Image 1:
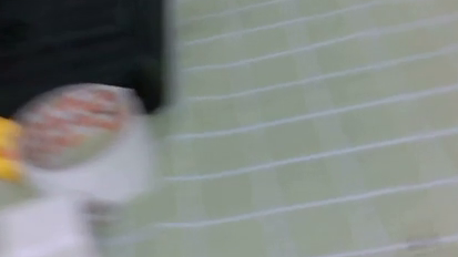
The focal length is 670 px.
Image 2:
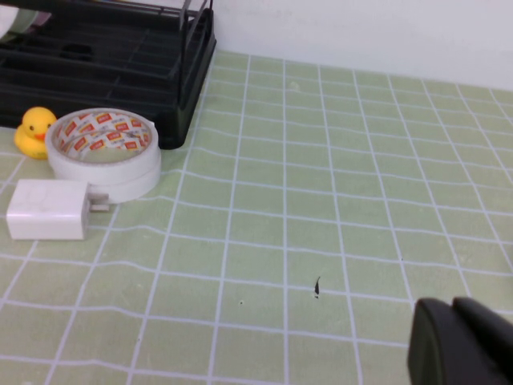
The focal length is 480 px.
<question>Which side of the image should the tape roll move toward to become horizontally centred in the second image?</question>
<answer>right</answer>
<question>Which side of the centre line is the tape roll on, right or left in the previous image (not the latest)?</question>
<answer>left</answer>
